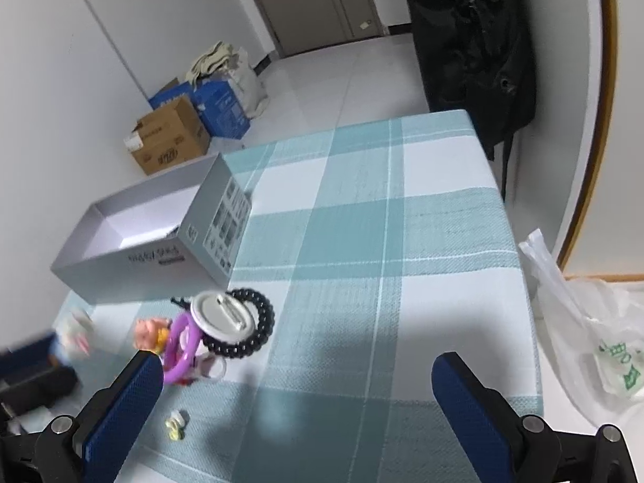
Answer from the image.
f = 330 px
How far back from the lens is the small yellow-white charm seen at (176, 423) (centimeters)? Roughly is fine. roughly 17 centimeters
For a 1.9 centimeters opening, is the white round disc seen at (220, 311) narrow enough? no
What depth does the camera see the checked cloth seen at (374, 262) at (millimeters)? roughly 199 millimeters
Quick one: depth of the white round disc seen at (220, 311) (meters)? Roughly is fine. roughly 0.19 meters
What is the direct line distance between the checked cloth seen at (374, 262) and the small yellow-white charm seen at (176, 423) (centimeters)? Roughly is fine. roughly 16 centimeters
